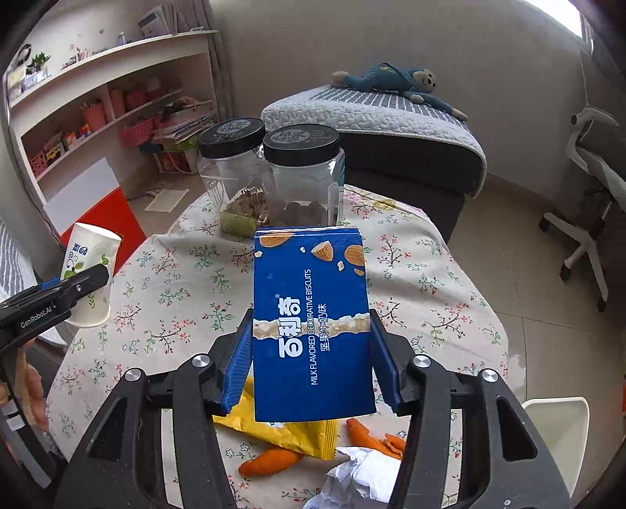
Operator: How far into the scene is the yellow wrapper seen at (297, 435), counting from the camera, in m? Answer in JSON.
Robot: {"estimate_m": 0.169}
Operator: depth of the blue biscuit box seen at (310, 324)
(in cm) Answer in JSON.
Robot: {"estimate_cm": 10.5}
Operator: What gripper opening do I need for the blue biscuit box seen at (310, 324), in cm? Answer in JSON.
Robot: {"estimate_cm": 5.4}
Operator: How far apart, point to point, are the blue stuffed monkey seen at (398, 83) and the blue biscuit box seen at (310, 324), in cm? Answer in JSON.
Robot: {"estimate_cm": 82.7}
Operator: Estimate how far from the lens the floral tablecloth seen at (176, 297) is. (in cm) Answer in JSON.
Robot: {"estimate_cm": 29.6}
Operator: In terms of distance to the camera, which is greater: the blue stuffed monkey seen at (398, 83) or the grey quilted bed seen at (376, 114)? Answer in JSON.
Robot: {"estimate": "blue stuffed monkey"}
